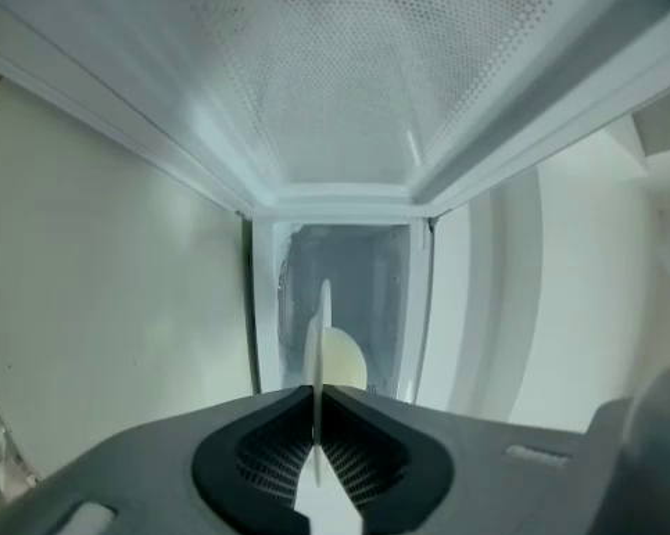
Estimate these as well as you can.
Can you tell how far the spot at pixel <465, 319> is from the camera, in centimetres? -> 62.1 centimetres
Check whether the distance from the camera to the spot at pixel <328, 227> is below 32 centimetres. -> no
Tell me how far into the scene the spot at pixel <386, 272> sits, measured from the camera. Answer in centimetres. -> 44.7 centimetres
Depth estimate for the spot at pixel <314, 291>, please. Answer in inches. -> 20.5 inches
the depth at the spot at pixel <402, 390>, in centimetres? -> 27.3 centimetres
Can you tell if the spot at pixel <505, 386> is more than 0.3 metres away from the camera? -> yes
